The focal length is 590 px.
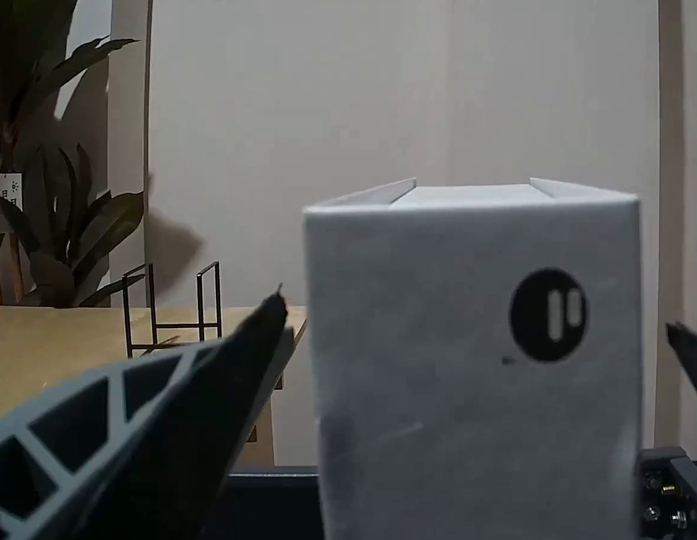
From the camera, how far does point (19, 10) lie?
3.850 feet

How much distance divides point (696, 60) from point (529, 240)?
5.616ft

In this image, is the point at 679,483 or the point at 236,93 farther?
the point at 236,93

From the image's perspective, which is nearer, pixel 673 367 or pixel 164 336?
pixel 164 336

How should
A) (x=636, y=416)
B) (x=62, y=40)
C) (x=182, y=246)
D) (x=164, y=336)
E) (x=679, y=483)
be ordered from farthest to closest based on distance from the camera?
(x=182, y=246) → (x=62, y=40) → (x=164, y=336) → (x=679, y=483) → (x=636, y=416)

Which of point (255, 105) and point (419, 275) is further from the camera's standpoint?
point (255, 105)

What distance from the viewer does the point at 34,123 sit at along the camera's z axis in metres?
1.404

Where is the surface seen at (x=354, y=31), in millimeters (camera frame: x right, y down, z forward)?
(-5, -623, 1493)

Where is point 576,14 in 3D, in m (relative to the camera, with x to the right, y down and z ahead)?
(0.527, -0.605, 1.246)

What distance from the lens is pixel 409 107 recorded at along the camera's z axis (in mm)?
1509

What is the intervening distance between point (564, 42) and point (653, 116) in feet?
0.948

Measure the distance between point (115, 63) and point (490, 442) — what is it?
1.545m

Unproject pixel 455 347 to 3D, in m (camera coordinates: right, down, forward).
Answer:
(0.015, 0.011, 0.083)

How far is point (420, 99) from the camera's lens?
59.11 inches

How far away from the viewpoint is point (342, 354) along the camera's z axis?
86 millimetres

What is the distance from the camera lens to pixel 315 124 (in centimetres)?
154.7

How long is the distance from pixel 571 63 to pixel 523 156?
258mm

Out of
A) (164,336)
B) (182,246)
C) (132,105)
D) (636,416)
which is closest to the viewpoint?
(636,416)

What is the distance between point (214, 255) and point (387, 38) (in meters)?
0.739

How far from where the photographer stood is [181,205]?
63.91 inches

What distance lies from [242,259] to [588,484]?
157.6 centimetres

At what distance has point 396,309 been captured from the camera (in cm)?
8.4

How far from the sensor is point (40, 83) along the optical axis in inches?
49.60
